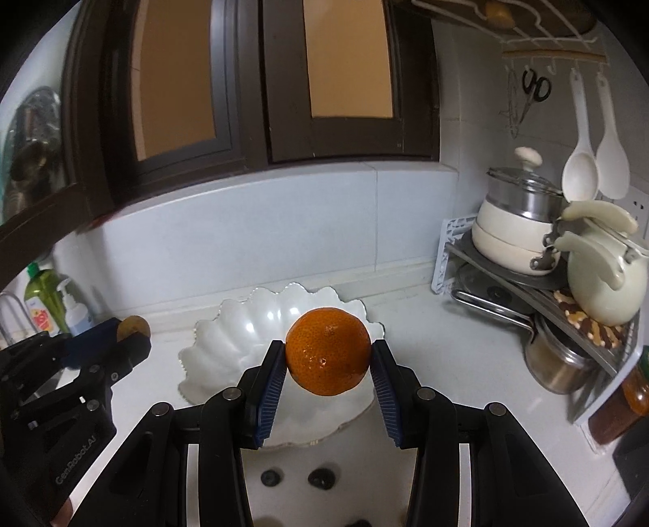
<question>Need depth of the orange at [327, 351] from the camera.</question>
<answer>4.2 in</answer>
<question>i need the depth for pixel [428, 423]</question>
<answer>2.3 in</answer>
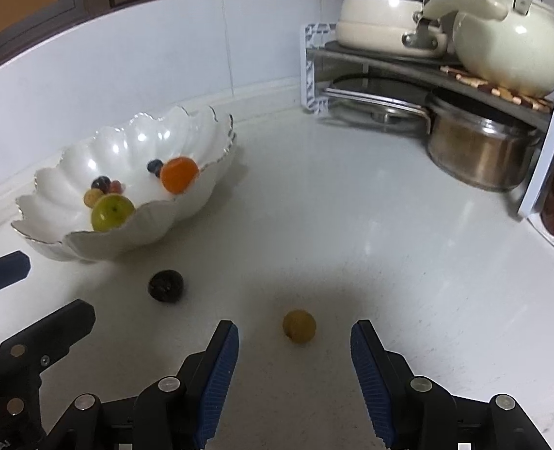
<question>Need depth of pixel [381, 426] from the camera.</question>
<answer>2.4 in</answer>
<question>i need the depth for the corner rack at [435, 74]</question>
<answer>11.2 in</answer>
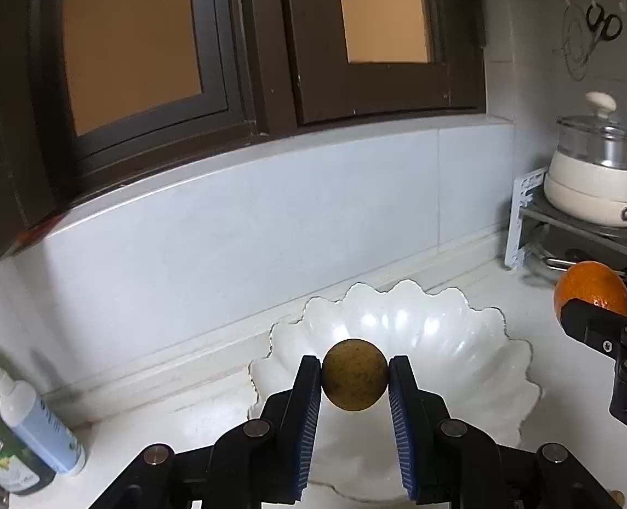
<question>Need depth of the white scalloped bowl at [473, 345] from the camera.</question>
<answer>13.4 in</answer>
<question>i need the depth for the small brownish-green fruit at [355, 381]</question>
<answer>4.3 in</answer>
